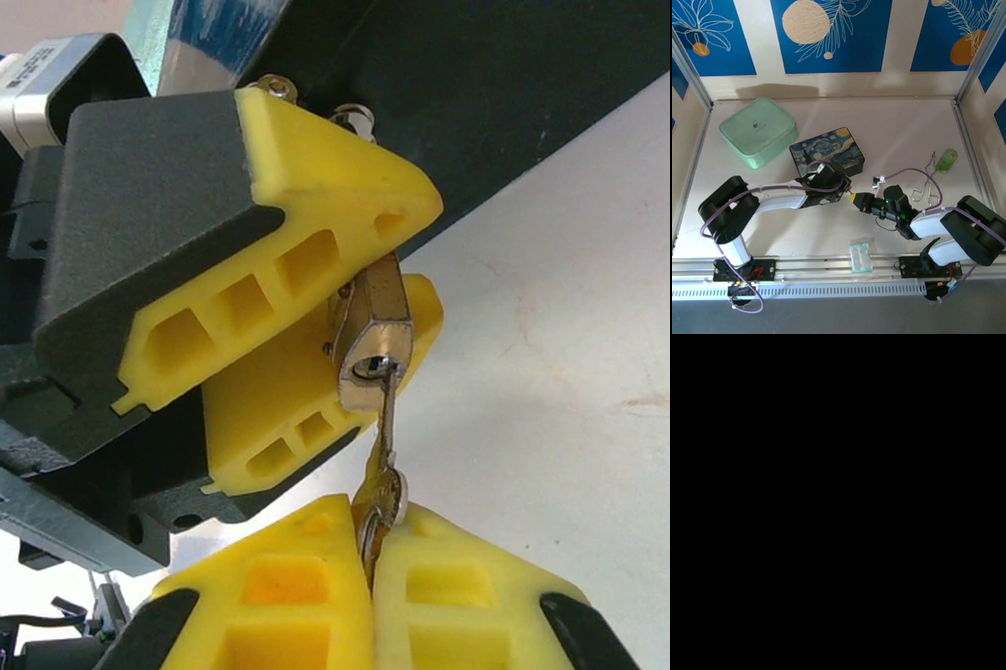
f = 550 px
In this image, the depth of the padlock located at (x=375, y=340) is roughly ninety-eight millimetres.
The padlock located at (x=375, y=340) lies at a distance from point (x=577, y=320) of about sixty-five millimetres.
Between point (x=432, y=514) and point (x=190, y=300), the distance is forty-nine millimetres.
Comparing point (x=6, y=537) and point (x=577, y=320), the smaller distance from the camera belongs to point (x=577, y=320).
The estimated distance from point (x=504, y=194) to point (x=246, y=292) is one hundred eight millimetres.
Point (x=246, y=292) lies at roughly ninety-one millimetres from the camera.
Of point (x=190, y=300) and point (x=504, y=194), nearest the camera position is point (x=190, y=300).
